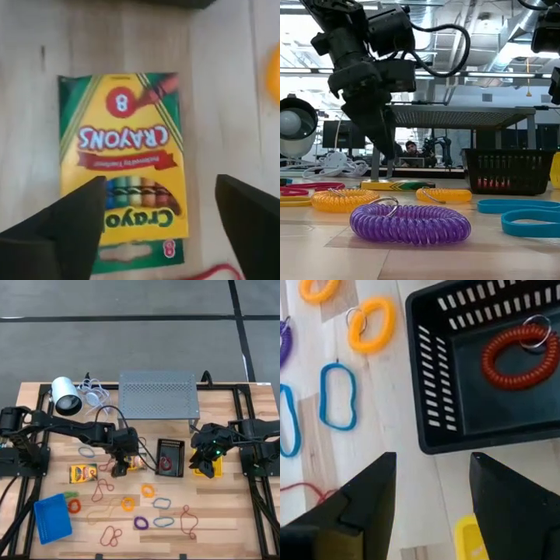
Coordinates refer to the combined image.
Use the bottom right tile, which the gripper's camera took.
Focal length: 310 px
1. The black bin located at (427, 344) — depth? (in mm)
That's 222 millimetres.
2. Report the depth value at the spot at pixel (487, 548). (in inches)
Looks like 3.5 inches.
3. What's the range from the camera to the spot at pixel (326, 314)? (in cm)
The camera is 31.4 centimetres from the spot at pixel (326, 314).
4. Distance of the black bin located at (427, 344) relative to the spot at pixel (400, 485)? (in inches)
That's roughly 4.4 inches.
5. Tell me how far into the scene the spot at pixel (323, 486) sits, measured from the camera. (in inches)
11.0 inches, roughly.
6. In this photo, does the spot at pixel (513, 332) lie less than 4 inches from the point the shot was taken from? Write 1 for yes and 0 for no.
0
